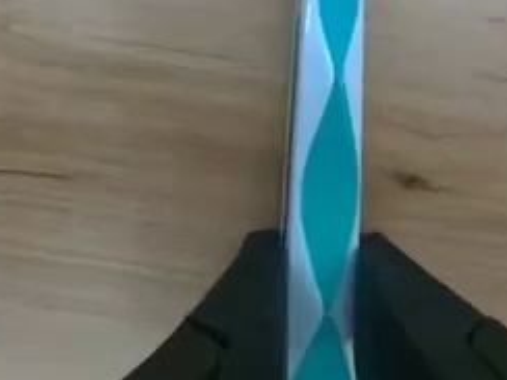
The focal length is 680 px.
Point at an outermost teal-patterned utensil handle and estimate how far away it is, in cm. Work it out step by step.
Pixel: (329, 42)
Edge pixels: (290, 164), (360, 165)
Apparent size = √((360 - 290)² + (165 - 164)²) = 70 px
Real size ≈ 1.0 cm
Distance from the camera = focal length · real size / apparent size = 680 · 1.0 / 70 = 9.7 cm
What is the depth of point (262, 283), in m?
0.09
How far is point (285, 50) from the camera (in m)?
0.11
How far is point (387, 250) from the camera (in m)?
0.10
